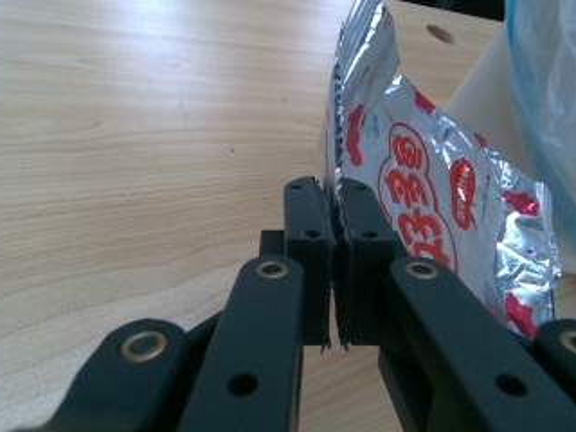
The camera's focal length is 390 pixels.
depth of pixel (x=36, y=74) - 23.5 cm
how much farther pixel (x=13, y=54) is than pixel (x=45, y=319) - 8.5 cm
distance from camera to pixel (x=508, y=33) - 24.2 cm
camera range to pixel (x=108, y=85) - 24.9 cm
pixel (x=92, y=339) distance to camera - 15.5 cm
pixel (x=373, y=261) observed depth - 8.4 cm
